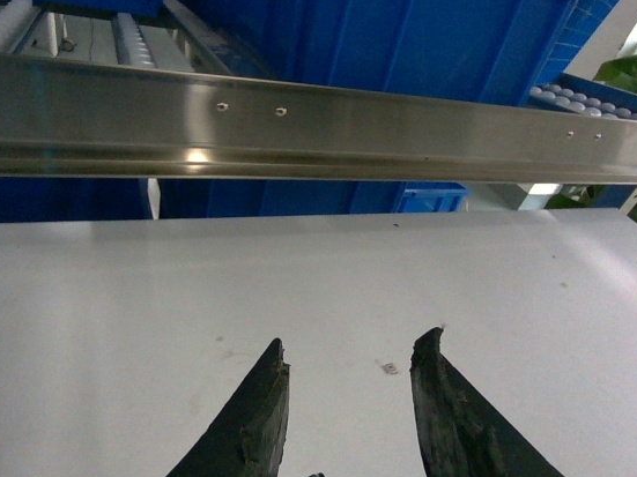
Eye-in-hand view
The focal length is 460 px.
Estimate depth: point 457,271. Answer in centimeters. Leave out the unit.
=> 59.3
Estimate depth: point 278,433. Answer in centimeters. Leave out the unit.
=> 8.5
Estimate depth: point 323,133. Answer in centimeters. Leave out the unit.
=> 44.4
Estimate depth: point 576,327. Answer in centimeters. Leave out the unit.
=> 57.3
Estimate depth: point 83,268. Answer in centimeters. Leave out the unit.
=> 43.1
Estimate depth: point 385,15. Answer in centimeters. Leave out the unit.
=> 44.4
